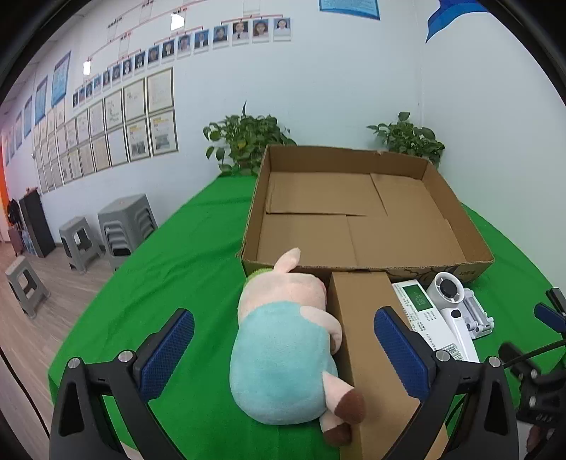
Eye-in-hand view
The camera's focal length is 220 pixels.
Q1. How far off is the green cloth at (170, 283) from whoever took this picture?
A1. 37.9 centimetres

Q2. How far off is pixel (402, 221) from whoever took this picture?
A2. 43.0 centimetres

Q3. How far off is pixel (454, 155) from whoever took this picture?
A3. 77.7 centimetres

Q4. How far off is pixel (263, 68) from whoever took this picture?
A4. 103.0 centimetres

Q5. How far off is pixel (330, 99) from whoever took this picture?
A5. 110.5 centimetres

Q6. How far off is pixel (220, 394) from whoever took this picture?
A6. 21.4 centimetres

